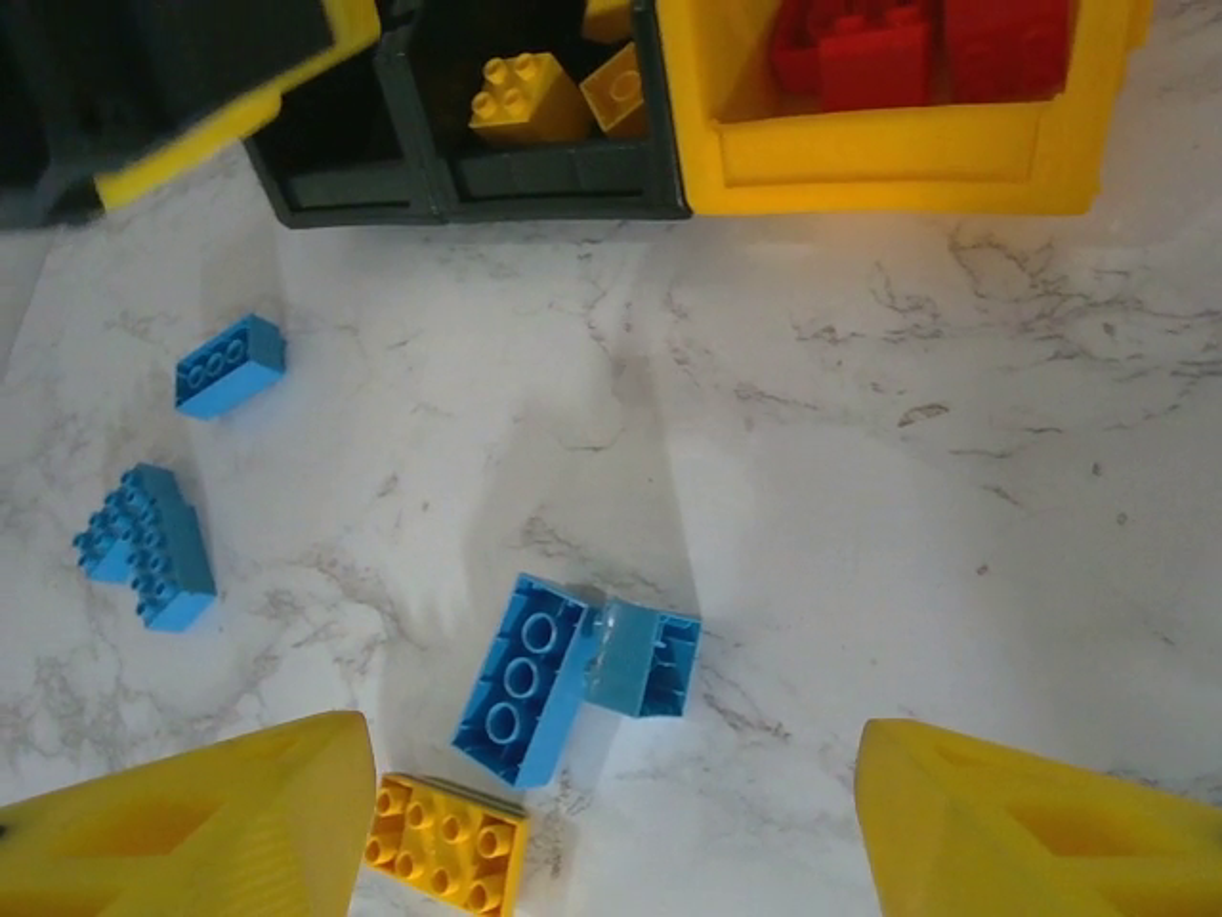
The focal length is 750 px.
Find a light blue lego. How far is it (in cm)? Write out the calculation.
Position in the image: (638, 677)
Endpoints: (630, 716), (655, 610)
Span in the image = sqrt((655 - 630)^2 + (716 - 610)^2) = 109 px
Actual span ≈ 3.1 cm
Distance = focal length * actual span / span in the image = 750 * 3.1 / 109 = 21.3 cm
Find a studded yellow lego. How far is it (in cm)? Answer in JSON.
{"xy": [451, 841], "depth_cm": 24.5}
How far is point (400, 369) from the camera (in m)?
0.356
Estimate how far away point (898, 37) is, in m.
0.225
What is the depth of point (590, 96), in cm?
30.1
